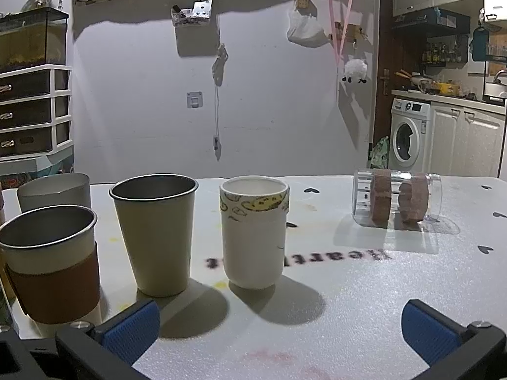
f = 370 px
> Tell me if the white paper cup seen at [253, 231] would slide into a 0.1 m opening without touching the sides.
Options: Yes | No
Yes
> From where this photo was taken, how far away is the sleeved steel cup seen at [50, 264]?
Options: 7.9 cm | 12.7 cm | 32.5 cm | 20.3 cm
20.3 cm
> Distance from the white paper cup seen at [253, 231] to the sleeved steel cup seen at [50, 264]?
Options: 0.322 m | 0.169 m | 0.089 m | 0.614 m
0.169 m
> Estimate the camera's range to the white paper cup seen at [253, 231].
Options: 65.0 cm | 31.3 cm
31.3 cm
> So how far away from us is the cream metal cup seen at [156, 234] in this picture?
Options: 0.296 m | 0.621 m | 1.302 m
0.296 m
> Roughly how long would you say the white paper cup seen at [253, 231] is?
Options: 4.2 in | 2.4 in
4.2 in
